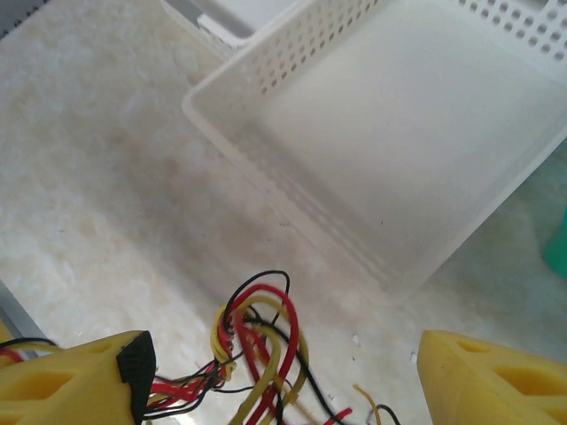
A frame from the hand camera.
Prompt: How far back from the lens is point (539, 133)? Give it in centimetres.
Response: It's 34.9 centimetres away.

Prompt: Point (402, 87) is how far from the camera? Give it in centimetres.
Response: It's about 38.5 centimetres away.

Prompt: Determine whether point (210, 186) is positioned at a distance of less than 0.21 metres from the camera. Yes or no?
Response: No.

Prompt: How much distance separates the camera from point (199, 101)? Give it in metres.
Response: 0.322 metres.

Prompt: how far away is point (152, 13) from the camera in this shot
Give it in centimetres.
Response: Roughly 47.2 centimetres from the viewpoint.

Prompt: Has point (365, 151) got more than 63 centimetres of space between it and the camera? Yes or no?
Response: No.

